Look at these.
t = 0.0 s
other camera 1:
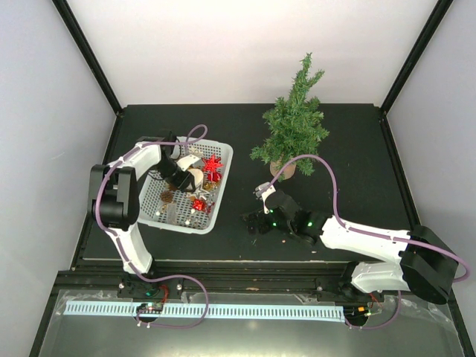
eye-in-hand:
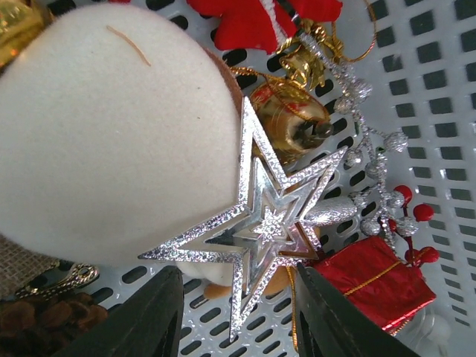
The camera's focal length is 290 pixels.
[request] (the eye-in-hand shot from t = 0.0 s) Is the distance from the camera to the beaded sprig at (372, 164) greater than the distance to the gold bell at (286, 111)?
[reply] yes
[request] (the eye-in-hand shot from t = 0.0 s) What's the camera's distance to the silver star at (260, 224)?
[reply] 0.107 m
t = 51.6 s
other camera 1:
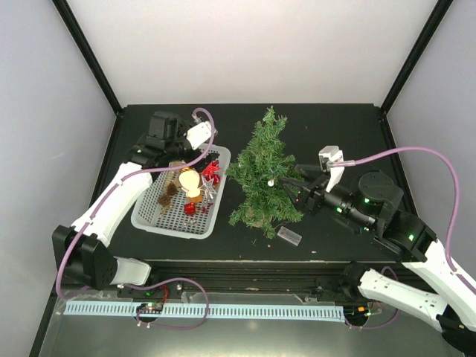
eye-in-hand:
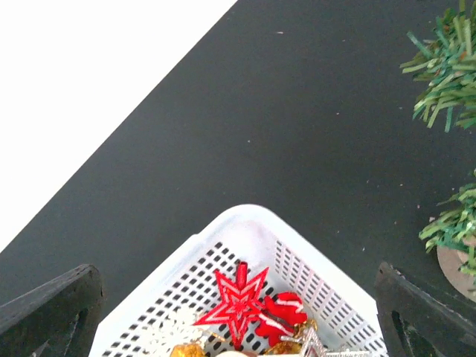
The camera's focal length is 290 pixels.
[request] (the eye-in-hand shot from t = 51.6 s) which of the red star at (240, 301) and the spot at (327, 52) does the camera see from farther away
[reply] the spot at (327, 52)
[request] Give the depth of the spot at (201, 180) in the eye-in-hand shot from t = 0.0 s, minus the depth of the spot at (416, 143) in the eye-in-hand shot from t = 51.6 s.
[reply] -0.266 m
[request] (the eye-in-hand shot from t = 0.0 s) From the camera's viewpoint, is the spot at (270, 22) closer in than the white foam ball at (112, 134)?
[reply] no
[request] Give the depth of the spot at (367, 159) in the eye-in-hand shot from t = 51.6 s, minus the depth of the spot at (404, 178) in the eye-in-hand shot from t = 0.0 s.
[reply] 0.222 m
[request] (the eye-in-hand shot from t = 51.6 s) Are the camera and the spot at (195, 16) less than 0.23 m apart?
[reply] no
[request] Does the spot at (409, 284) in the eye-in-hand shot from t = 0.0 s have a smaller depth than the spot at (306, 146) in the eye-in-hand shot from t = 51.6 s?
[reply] yes
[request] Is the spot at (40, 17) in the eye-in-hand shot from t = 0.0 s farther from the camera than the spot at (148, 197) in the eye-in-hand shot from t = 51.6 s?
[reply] no
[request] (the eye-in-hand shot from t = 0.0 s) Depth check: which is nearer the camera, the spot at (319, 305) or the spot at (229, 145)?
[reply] the spot at (319, 305)
